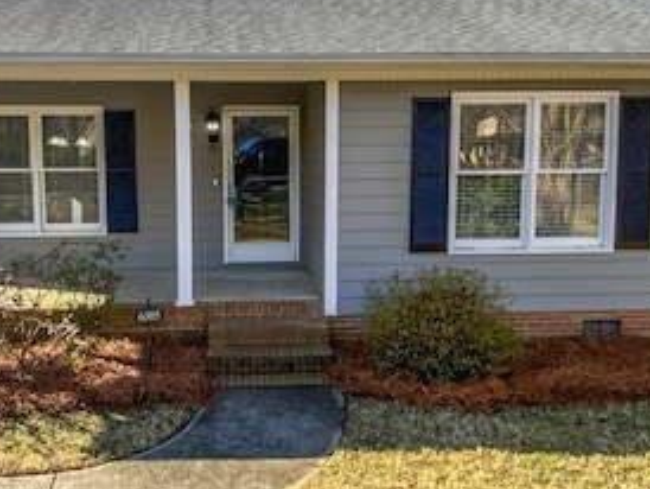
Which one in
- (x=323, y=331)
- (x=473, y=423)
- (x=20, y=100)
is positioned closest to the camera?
(x=473, y=423)

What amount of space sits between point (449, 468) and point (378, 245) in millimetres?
3092

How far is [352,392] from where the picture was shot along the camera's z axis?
251 inches

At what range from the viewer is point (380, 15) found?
8.28 meters

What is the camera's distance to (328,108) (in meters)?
7.44

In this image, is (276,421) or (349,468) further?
(276,421)

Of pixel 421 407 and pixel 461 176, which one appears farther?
pixel 461 176

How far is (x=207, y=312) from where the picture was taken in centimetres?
750

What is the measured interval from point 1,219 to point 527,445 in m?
6.82

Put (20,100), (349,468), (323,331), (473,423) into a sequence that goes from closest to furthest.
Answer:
(349,468)
(473,423)
(323,331)
(20,100)

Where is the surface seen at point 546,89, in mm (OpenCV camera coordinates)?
(2103, -1466, 7715)

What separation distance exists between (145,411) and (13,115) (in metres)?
5.05

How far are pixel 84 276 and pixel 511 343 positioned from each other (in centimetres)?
382

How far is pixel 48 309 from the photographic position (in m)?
6.76

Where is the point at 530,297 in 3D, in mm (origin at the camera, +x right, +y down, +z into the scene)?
(1999, 533, 7827)

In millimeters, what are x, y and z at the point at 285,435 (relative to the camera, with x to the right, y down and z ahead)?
(-276, 1333, 5474)

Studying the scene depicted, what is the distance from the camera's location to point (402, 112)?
24.8 ft

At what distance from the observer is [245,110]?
958 cm

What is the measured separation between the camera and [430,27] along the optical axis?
784cm

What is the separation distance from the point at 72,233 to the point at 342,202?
3714 mm

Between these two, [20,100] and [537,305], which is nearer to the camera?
[537,305]

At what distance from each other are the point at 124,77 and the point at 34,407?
3.07 meters

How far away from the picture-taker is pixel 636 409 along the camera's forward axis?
611cm
